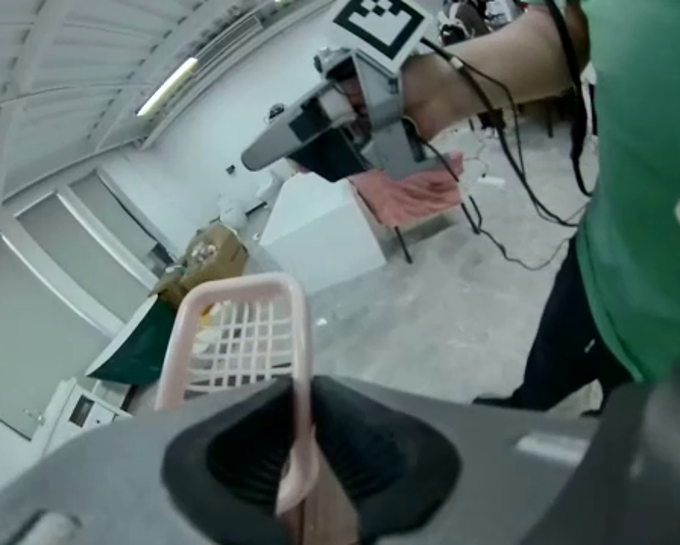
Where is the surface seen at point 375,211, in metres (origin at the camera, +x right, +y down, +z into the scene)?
(0.247, -0.407, 1.542)

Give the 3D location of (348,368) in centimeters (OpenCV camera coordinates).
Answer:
(5.8, 54.0, 126.5)

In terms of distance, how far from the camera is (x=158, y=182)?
11.051 feet

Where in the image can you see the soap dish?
(239, 334)

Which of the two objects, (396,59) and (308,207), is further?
(308,207)

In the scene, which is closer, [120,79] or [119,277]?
[120,79]

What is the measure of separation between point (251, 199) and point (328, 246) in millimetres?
3738

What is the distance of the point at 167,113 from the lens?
2.926 m

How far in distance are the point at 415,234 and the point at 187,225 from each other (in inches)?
162.26

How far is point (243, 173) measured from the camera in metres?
4.176

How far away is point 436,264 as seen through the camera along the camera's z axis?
4.905ft

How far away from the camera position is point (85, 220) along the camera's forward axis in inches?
76.01

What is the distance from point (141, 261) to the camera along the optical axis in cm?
281.1

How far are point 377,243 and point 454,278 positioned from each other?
1.791 ft

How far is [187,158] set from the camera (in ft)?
12.344

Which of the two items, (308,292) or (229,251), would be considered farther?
(229,251)

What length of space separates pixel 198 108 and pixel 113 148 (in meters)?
1.758

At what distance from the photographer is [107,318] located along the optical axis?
190.5 cm
